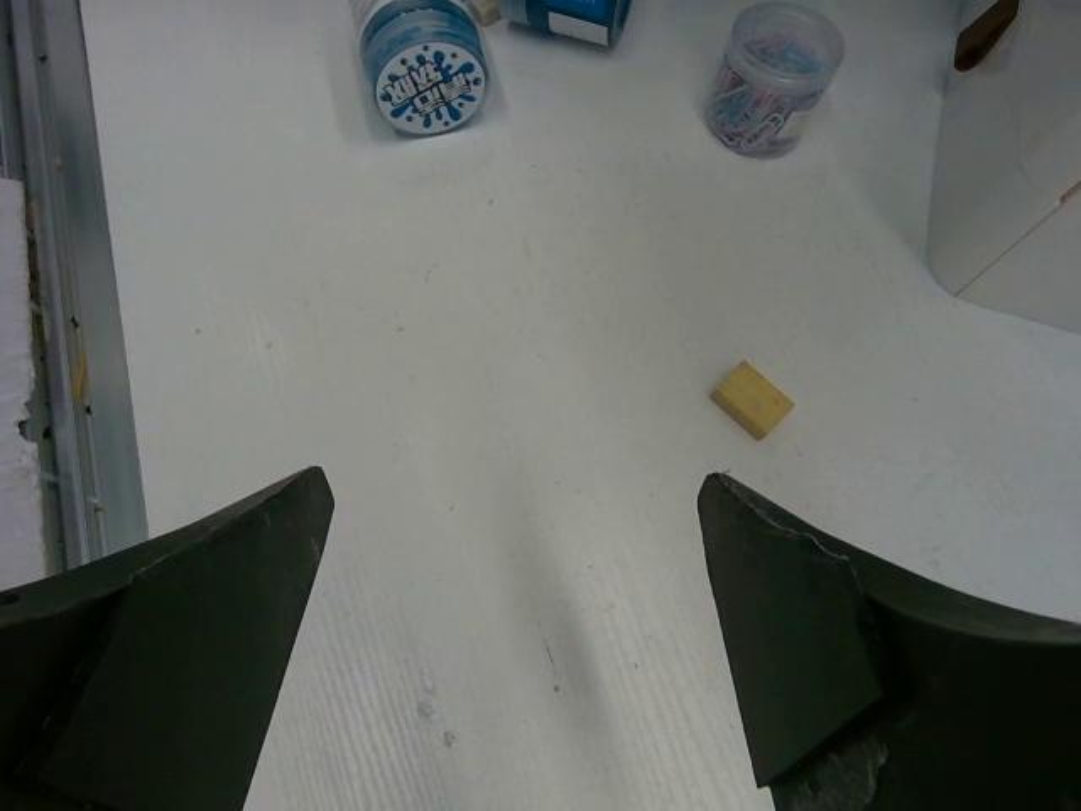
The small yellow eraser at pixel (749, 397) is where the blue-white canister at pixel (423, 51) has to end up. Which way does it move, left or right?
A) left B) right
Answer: B)
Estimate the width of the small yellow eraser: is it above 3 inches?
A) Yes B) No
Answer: B)
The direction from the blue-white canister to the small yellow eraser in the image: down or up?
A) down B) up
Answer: A)
